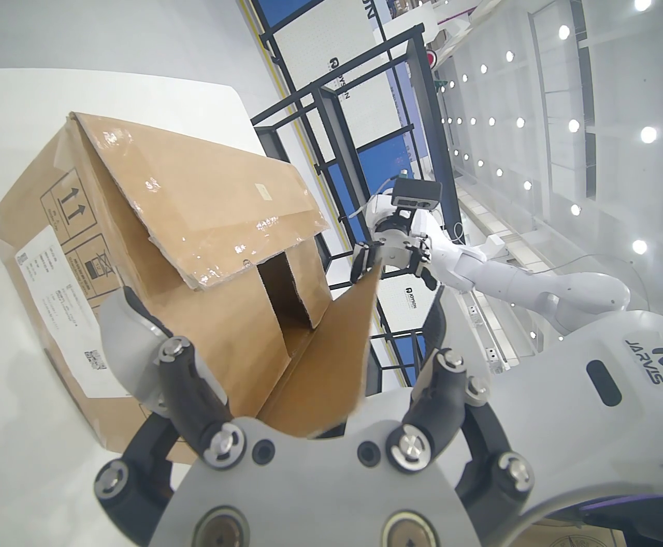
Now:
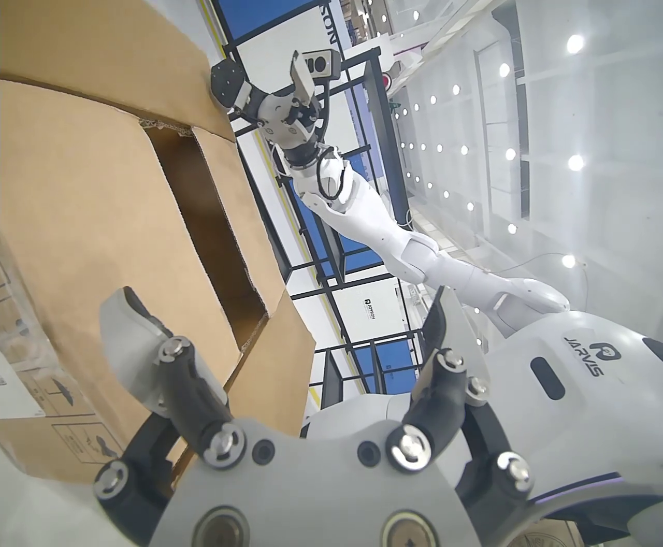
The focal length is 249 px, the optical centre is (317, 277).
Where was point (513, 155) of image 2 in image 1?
[576, 127]
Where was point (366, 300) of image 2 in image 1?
[408, 289]
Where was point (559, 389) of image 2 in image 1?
[615, 395]
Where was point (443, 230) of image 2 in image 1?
[495, 212]
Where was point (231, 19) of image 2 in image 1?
[266, 6]
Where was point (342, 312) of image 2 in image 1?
[382, 301]
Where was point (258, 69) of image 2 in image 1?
[296, 55]
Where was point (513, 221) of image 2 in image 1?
[577, 202]
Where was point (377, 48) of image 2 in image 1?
[420, 25]
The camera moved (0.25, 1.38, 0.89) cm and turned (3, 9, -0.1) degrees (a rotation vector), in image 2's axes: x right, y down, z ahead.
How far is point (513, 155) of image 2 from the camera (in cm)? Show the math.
Match in image 1: (576, 127)
Lens distortion: too large to triangulate
Depth ≈ 426.4 cm
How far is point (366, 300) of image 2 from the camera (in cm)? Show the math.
Match in image 1: (408, 289)
Lens distortion: small
With the camera's turn undone = (408, 289) rotated by (-3, -9, 0.1) degrees = (366, 301)
Parallax in y = 301 − 300 = 1 px, too small to triangulate
Depth ≈ 342.1 cm
